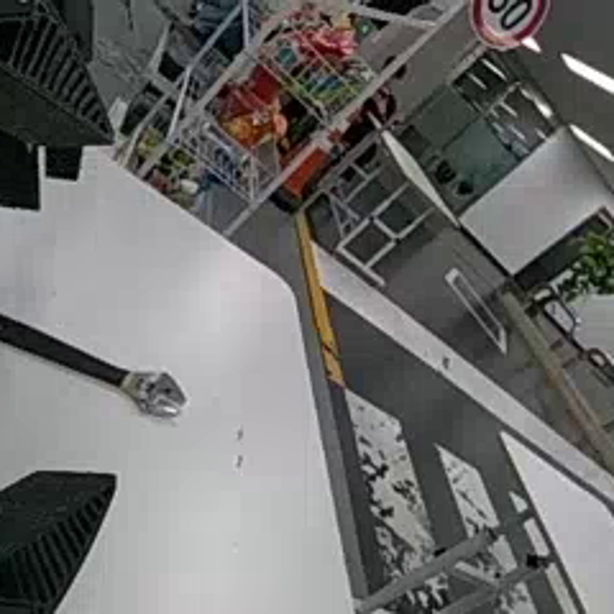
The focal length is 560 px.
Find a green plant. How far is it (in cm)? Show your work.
Location: (597, 277)
Endpoints: (585, 237), (593, 292)
Size in the image = √((593 − 585)² + (292 − 237)²) = 56 px
Real size ≈ 71.6 cm
Distance = focal length × real size / size in the image = 560 × 71.6 / 56 = 716.0 cm
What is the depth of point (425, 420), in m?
3.041
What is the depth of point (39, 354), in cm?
46.5
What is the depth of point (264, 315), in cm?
81.8
